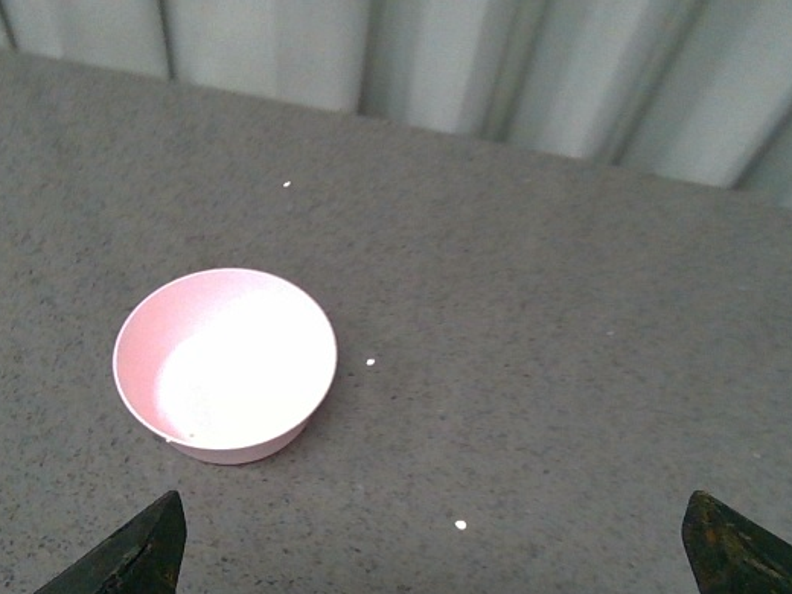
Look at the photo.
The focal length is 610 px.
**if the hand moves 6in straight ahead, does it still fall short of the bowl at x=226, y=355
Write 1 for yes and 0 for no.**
1

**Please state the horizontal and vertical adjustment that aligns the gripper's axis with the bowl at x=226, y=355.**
4.0in left / 4.5in down

